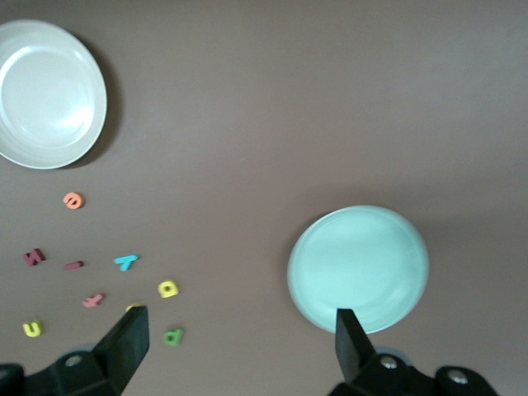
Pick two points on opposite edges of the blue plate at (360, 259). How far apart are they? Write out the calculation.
Real size ≈ 20.3 cm
Opposite edges: (288, 269), (427, 269)
Apparent size = 427 - 288 = 139 px
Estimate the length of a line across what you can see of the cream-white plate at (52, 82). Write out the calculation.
Real size ≈ 19.7 cm
Opposite edges: (53, 25), (53, 167)
Apparent size = 167 - 25 = 142 px
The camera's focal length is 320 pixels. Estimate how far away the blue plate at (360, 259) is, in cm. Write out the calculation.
Depth = focal length × real size / apparent size = 320 × 20.3 / 139 = 46.7 cm
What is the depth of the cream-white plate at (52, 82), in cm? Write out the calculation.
Depth = focal length × real size / apparent size = 320 × 19.7 / 142 = 44.4 cm
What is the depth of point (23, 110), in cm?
46.8
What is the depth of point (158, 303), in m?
0.514
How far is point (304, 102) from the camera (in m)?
0.458
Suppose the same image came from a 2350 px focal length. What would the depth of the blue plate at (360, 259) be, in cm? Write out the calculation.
Depth = focal length × real size / apparent size = 2350 × 20.3 / 139 = 343.2 cm
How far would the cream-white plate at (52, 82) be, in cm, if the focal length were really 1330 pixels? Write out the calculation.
Depth = focal length × real size / apparent size = 1330 × 19.7 / 142 = 184.5 cm
